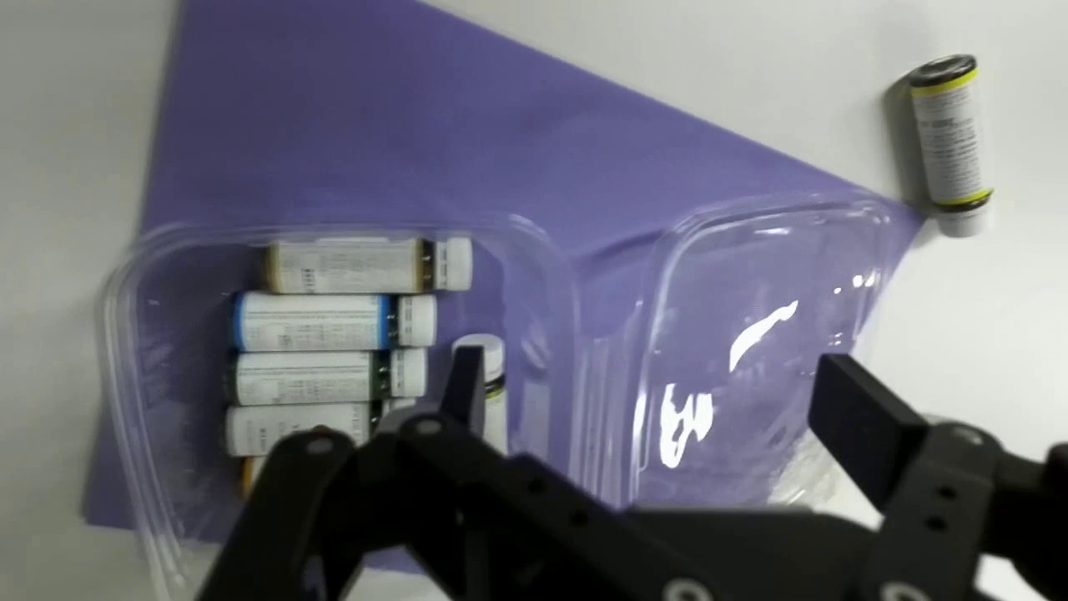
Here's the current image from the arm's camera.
Does the small white bottle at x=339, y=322 stay within the width that fits between gripper fingers opened to 0.01 m?
A) No
B) Yes
A
Toward which side of the image, left or right, must the small white bottle move to be horizontally centred?
A) left
B) right
B
